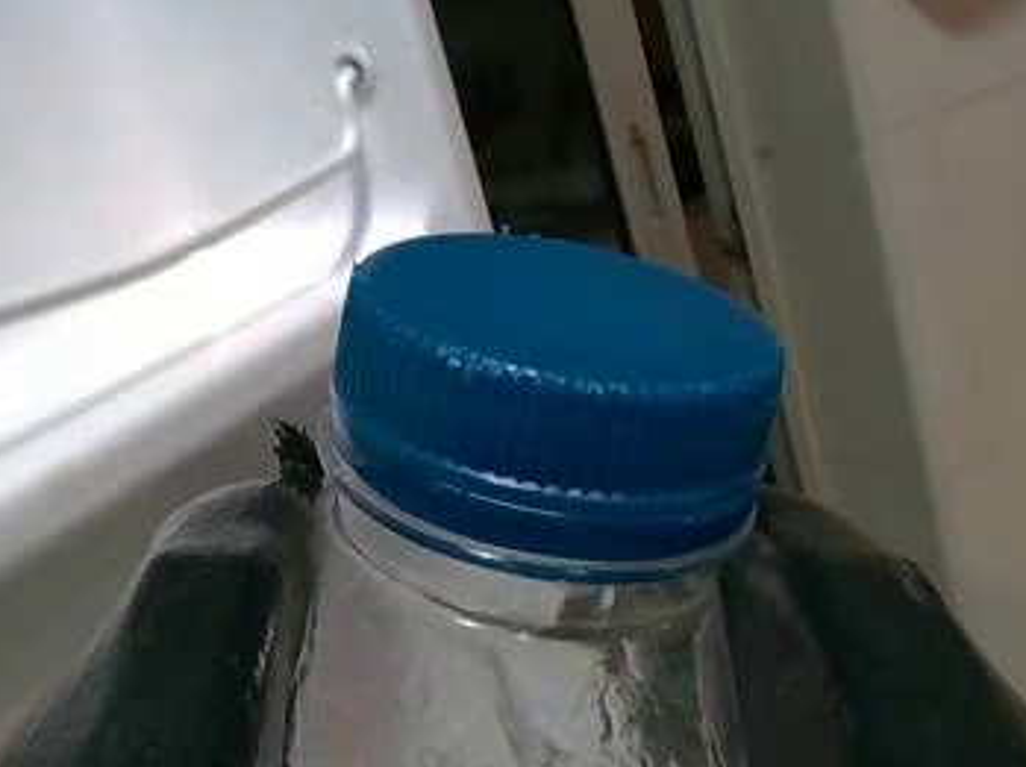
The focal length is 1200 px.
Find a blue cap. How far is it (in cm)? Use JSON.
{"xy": [565, 401], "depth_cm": 6.8}
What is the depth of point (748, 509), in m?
0.076
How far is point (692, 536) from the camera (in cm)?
7.2
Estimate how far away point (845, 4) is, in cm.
77.2
